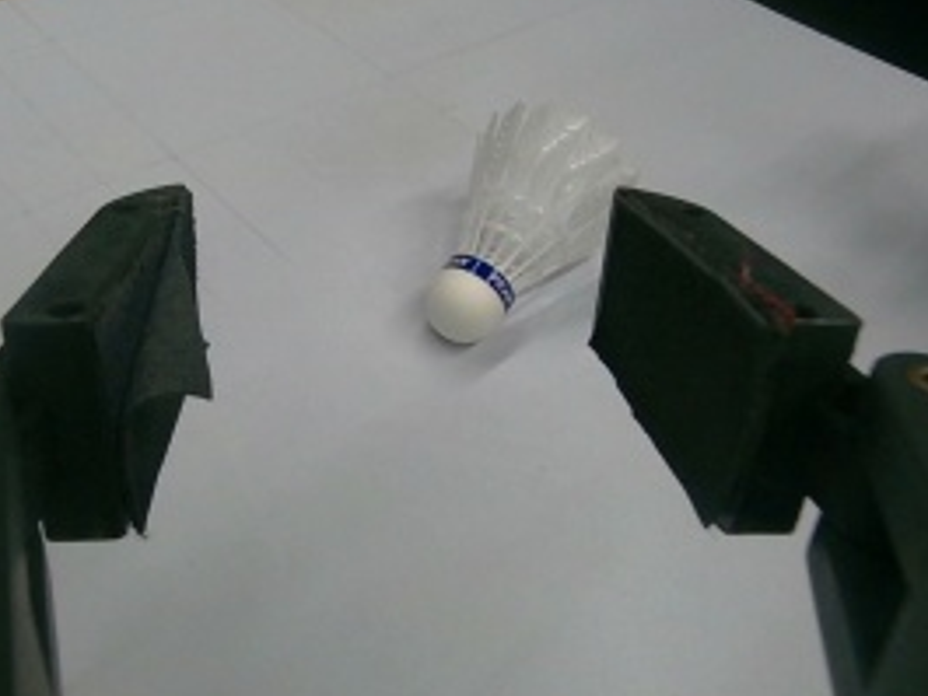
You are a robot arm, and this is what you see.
Q: Give me the width of the white shuttlecock @ (555, 169), please.
A: about 4.3 centimeters
Q: Longest side of the white shuttlecock @ (555, 169) — how long?
A: about 8.3 centimeters
